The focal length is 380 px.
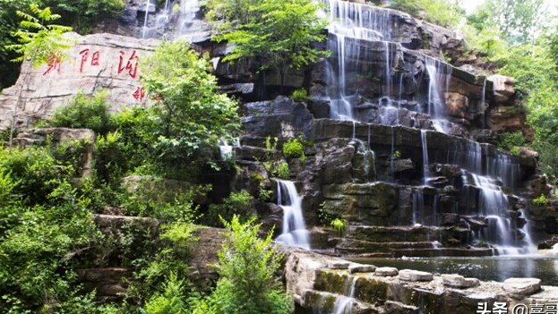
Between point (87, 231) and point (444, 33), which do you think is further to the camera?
point (444, 33)

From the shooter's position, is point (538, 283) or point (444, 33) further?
point (444, 33)

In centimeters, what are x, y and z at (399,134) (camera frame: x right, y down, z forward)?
(488, -91, 1550)

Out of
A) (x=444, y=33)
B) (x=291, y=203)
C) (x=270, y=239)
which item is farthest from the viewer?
(x=444, y=33)

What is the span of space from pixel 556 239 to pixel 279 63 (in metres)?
14.4

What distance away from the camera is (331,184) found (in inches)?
508

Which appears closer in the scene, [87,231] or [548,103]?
[87,231]

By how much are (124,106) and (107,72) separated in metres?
2.29

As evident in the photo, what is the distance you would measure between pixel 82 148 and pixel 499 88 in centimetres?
2241

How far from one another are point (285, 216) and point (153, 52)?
7.52m

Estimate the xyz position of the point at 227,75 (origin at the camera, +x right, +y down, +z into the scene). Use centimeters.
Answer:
(-246, -388, 1827)

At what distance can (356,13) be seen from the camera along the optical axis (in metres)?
24.0

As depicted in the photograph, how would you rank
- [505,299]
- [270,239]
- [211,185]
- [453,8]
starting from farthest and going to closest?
[453,8] → [211,185] → [270,239] → [505,299]

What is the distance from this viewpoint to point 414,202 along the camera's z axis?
44.2ft

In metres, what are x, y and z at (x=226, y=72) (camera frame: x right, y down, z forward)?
(-2.51, -4.05, 18.30)

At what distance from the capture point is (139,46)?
1378cm

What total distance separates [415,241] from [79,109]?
10.8 metres

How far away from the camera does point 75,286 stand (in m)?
6.37

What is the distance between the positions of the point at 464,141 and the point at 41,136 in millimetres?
16294

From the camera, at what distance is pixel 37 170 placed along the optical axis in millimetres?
7863

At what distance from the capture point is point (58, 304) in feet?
19.3

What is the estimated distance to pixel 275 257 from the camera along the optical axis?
261 inches

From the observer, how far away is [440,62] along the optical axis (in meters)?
21.3
